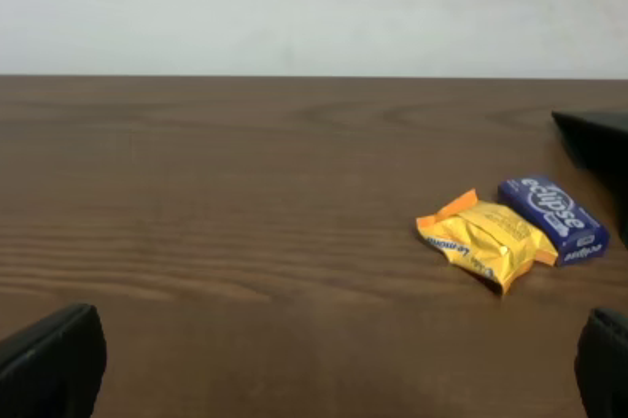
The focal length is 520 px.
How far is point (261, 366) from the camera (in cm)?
27.9
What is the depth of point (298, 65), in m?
0.615
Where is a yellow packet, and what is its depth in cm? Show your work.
Location: (482, 236)
Edges: (466, 268), (509, 209)
Size in pixels = sqrt((509 - 466)**2 + (268 - 209)**2) = 73 px
Physical size ~ 5.0 cm
Depth = focal length * physical size / size in pixels = 520 * 5.0 / 73 = 35.6 cm
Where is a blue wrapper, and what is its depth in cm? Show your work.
Location: (534, 197)
Edges: (520, 178), (590, 256)
Size in pixels = sqrt((590 - 520)**2 + (256 - 178)**2) = 105 px
Physical size ~ 7.2 cm
Depth = focal length * physical size / size in pixels = 520 * 7.2 / 105 = 35.7 cm
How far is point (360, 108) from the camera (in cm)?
54.2
